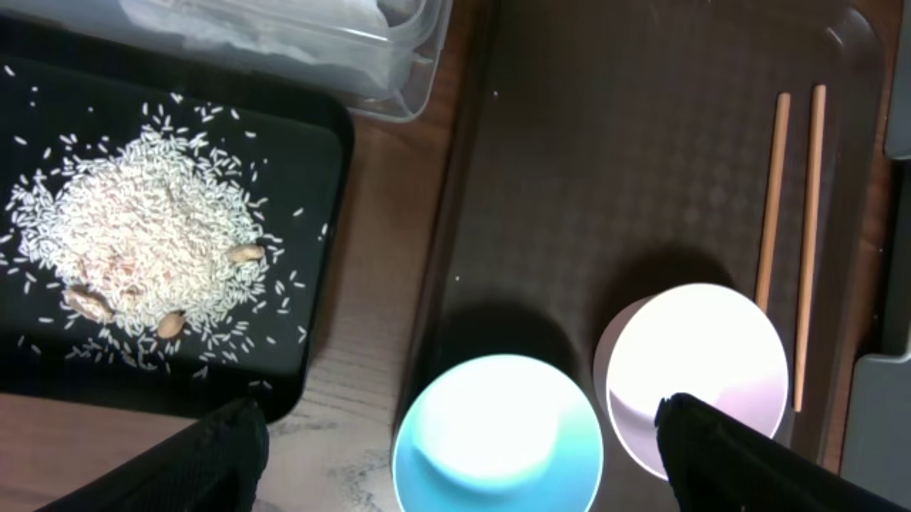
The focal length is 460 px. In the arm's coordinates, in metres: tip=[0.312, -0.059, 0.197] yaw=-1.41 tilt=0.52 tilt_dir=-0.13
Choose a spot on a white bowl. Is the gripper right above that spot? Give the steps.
White bowl: at (691, 342)
Going straight down, the gripper lands at: (403, 322)
Offset right in the picture ≈ 0.194 m
Offset up in the picture ≈ -0.013 m
Picture right, in the arm's axes = (cos(yaw), sin(yaw)) = (cos(-1.41), sin(-1.41)) = (0.160, -0.987)
Picture up, in the arm's axes = (-sin(yaw), cos(yaw)) = (0.987, 0.160)
Move = offset right × picture right + offset up × picture up = 0.194 × (0.160, -0.987) + (-0.013) × (0.987, 0.160) = (0.018, -0.194) m
Goal = tip + move = (0.312, -0.059) + (0.018, -0.194) = (0.330, -0.253) m
Distance to move = √(0.018² + (-0.194)²) = 0.195 m
Lined up (within 0.02 m)? 0.195 ≥ 0.02, so no
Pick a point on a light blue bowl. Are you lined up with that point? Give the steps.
Light blue bowl: at (498, 452)
Going straight down, the gripper lands at: (403, 322)
Offset right in the picture ≈ 0.061 m
Offset up in the picture ≈ -0.084 m
Picture right, in the arm's axes = (cos(yaw), sin(yaw)) = (cos(-1.41), sin(-1.41)) = (0.160, -0.987)
Picture up, in the arm's axes = (-sin(yaw), cos(yaw)) = (0.987, 0.160)
Move = offset right × picture right + offset up × picture up = 0.061 × (0.160, -0.987) + (-0.084) × (0.987, 0.160) = (-0.073, -0.074) m
Goal = tip + move = (0.312, -0.059) + (-0.073, -0.074) = (0.239, -0.133) m
Distance to move = √((-0.073)² + (-0.074)²) = 0.104 m
Lined up (within 0.02 m)? 0.104 ≥ 0.02, so no
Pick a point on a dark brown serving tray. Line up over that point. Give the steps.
Dark brown serving tray: at (602, 206)
Going straight down, the gripper lands at: (403, 322)
Offset right in the picture ≈ 0.134 m
Offset up in the picture ≈ 0.079 m
Picture right, in the arm's axes = (cos(yaw), sin(yaw)) = (cos(-1.41), sin(-1.41)) = (0.160, -0.987)
Picture up, in the arm's axes = (-sin(yaw), cos(yaw)) = (0.987, 0.160)
Move = offset right × picture right + offset up × picture up = 0.134 × (0.160, -0.987) + 0.079 × (0.987, 0.160) = (0.099, -0.120) m
Goal = tip + move = (0.312, -0.059) + (0.099, -0.120) = (0.411, -0.179) m
Distance to move = √(0.099² + (-0.120)²) = 0.156 m
Lined up before the move (within 0.02 m)? 0.156 ≥ 0.02, so no
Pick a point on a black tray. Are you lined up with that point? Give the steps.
Black tray: at (87, 71)
Going straight down, the gripper lands at: (403, 322)
Offset right in the picture ≈ -0.189 m
Offset up in the picture ≈ 0.147 m
Picture right, in the arm's axes = (cos(yaw), sin(yaw)) = (cos(-1.41), sin(-1.41)) = (0.160, -0.987)
Picture up, in the arm's axes = (-sin(yaw), cos(yaw)) = (0.987, 0.160)
Move = offset right × picture right + offset up × picture up = -0.189 × (0.160, -0.987) + 0.147 × (0.987, 0.160) = (0.115, 0.210) m
Goal = tip + move = (0.312, -0.059) + (0.115, 0.210) = (0.427, 0.151) m
Distance to move = √(0.115² + 0.210²) = 0.239 m
Lined up (within 0.02 m)? 0.239 ≥ 0.02, so no
